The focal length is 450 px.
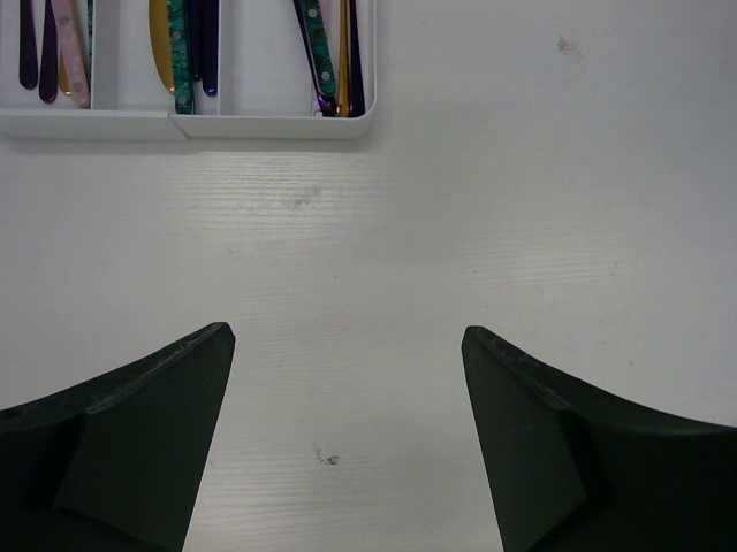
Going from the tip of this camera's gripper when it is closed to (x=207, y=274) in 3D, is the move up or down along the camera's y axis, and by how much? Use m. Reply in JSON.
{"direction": "up", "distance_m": 0.023}

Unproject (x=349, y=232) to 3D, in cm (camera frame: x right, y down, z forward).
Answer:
(-1.0, -3.6, 32.4)

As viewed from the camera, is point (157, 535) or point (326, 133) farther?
point (326, 133)

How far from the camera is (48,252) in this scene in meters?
0.31

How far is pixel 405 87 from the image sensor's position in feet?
1.09

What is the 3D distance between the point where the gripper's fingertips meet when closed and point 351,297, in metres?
0.17

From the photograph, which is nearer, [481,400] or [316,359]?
[481,400]

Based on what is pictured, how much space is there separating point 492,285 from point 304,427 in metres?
0.17

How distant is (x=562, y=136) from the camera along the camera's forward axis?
1.106 feet

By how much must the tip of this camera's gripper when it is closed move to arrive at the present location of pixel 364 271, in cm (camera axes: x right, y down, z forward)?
(0.6, -2.5, 17.4)

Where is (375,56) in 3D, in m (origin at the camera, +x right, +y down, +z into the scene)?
(0.009, -0.163, 0.322)

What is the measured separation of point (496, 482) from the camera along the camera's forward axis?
11.4 centimetres

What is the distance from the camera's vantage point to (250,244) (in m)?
0.32

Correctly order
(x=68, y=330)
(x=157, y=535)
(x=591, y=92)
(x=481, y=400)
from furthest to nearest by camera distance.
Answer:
(x=591, y=92) → (x=68, y=330) → (x=481, y=400) → (x=157, y=535)

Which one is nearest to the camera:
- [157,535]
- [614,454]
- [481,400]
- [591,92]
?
[614,454]

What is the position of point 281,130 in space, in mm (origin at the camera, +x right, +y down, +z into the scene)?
(-57, -106, 311)

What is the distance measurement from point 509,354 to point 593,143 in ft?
0.96

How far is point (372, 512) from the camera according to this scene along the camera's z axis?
0.32 m

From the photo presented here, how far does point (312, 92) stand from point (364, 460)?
0.867 ft

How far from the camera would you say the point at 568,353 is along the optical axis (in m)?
0.33

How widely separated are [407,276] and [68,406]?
0.26 meters

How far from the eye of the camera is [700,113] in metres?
0.34

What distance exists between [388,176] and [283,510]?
248mm

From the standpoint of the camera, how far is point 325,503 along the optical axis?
1.028 feet

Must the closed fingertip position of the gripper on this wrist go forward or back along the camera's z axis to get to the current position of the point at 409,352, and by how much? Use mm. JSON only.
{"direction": "forward", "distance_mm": 173}

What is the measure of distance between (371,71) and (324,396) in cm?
23.6

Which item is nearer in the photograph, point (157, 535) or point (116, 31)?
point (157, 535)
